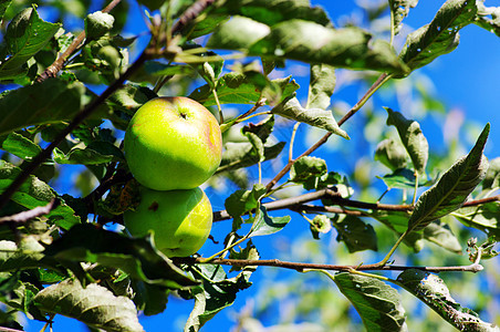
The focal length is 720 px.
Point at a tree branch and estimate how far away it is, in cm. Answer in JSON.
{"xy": [326, 267], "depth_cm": 53.4}
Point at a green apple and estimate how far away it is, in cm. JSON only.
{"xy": [173, 144], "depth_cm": 51.4}
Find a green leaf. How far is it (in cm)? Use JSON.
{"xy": [325, 47], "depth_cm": 39.1}
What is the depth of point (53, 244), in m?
0.424
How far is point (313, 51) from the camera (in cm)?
39.1
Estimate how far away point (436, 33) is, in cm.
59.9
